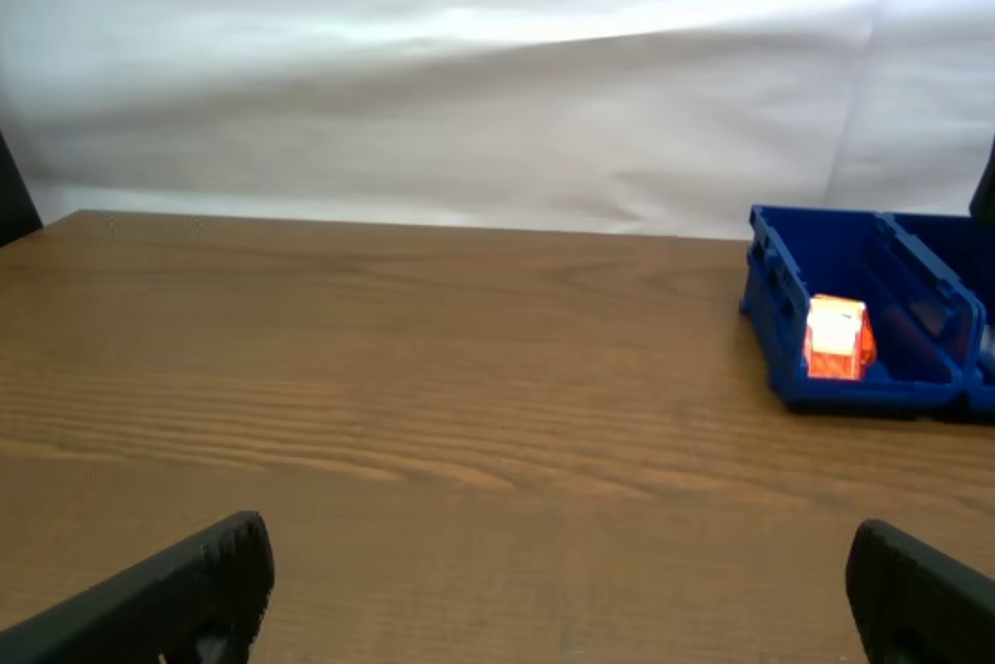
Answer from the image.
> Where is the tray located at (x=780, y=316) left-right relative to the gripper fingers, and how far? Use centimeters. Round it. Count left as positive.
-13
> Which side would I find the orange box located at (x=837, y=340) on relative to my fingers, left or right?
right
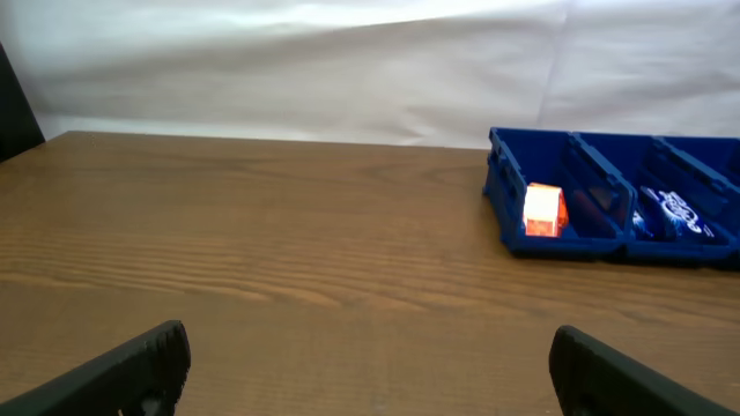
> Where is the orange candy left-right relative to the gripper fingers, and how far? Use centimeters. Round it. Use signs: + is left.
-16
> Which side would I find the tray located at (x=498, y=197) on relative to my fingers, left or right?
right
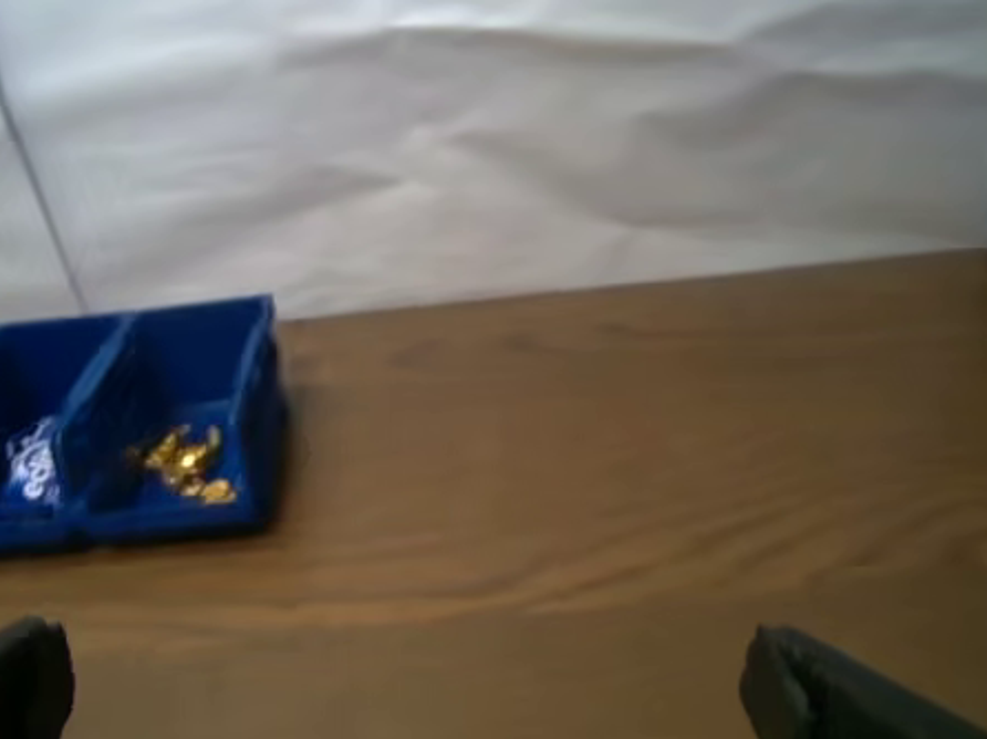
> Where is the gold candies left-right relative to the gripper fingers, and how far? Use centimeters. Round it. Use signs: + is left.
16
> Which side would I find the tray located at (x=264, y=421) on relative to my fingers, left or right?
left
